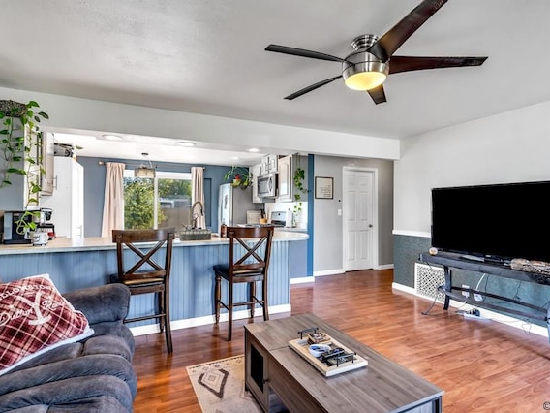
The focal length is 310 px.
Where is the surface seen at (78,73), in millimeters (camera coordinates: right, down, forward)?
(-1532, -1039, 2413)

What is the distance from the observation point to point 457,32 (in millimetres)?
1845

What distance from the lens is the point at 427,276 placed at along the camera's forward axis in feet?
13.5

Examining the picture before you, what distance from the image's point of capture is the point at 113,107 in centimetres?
309

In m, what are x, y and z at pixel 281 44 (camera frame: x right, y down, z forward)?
(0.04, -1.05, 2.00)

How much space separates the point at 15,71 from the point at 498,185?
442 cm

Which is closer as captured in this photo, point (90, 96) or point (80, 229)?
point (90, 96)

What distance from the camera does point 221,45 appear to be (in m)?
1.99

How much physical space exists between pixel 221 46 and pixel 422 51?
4.42 feet

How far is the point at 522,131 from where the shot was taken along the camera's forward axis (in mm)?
3226

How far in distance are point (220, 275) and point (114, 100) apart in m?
2.01

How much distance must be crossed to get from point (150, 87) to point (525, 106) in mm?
3674

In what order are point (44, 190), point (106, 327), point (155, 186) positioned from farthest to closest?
1. point (155, 186)
2. point (44, 190)
3. point (106, 327)

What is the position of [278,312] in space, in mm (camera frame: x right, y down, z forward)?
(39, 1245, 3633)

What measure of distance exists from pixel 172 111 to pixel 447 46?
8.50ft

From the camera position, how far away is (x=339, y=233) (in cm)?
566

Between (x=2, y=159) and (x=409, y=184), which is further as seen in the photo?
(x=409, y=184)

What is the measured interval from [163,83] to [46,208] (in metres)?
2.22

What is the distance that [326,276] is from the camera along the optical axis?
543 centimetres

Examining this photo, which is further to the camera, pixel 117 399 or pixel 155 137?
pixel 155 137

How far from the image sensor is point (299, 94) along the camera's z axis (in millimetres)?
2296

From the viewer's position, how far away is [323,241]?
5.53 metres

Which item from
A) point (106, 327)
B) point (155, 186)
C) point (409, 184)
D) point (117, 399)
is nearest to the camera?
point (117, 399)
